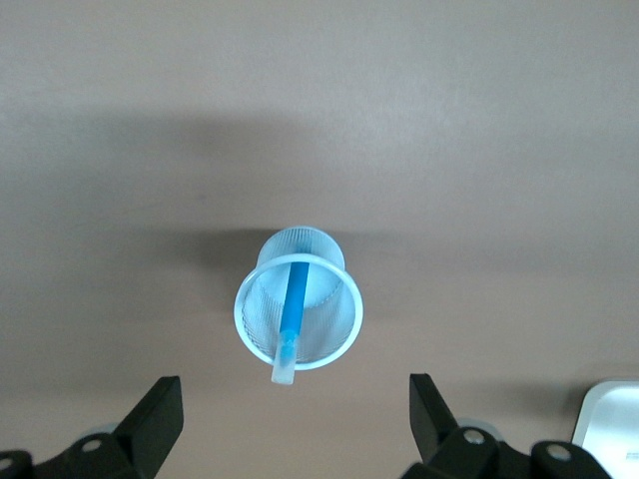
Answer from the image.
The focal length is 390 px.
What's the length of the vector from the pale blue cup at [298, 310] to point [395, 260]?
0.122 m

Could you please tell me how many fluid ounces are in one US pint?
There are 16 US fluid ounces in one US pint.

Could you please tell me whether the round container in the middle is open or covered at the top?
Open at the top

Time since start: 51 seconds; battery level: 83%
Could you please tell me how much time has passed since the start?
51 seconds have passed since the start.

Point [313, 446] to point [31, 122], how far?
0.414 m

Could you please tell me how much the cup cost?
Sorry, the photo can't tell me that.

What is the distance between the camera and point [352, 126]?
0.328 m

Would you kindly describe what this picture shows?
A pale blue cup with a blue, pen-like stick in it sits on a plain greyish-beige surface, with black gripper parts and the corner of a white object at the bottom edge.

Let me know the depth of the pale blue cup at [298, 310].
0.290 m

